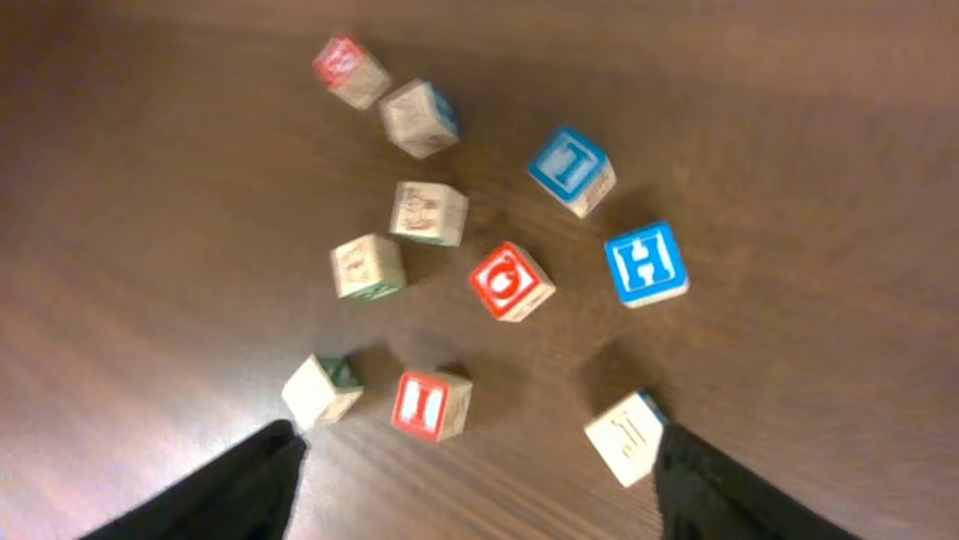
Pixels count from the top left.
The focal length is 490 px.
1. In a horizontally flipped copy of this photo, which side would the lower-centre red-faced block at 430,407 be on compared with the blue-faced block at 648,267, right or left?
right
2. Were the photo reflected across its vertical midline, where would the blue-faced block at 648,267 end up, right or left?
left
